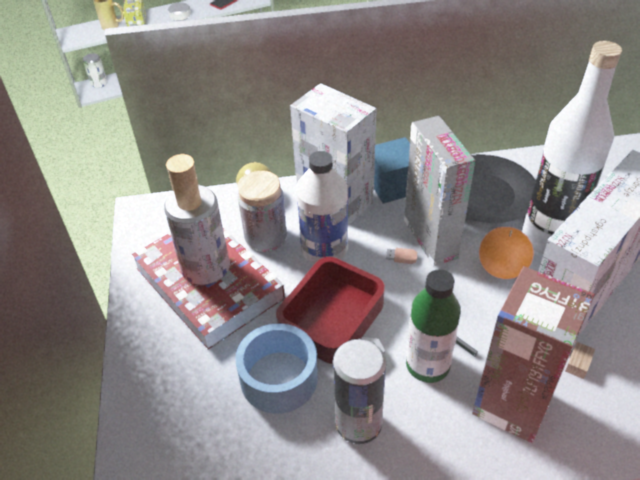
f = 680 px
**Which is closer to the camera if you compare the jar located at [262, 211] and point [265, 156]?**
The jar located at [262, 211].

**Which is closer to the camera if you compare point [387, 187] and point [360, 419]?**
Point [360, 419].

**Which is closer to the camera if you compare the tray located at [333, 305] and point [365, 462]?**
Point [365, 462].

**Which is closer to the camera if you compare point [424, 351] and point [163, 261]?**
Point [424, 351].

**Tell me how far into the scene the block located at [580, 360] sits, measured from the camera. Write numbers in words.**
Eighty-one centimetres.

